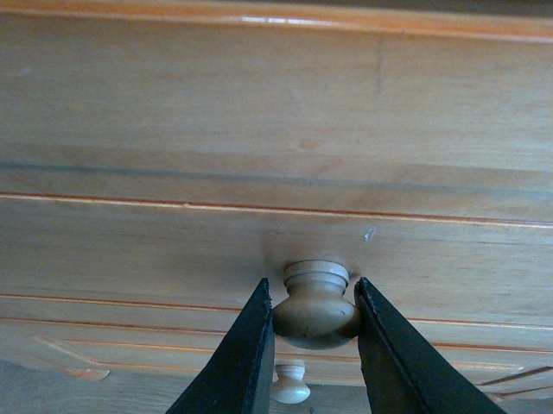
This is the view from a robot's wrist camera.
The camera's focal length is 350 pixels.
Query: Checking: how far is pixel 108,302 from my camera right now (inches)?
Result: 5.0 in
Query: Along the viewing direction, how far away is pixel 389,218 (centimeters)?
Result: 7.1 cm
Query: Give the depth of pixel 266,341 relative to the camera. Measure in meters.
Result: 0.076 m
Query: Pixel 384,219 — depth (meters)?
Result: 0.071 m
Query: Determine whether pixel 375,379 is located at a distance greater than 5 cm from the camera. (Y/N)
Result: Y
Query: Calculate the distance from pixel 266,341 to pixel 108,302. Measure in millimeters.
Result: 80 mm
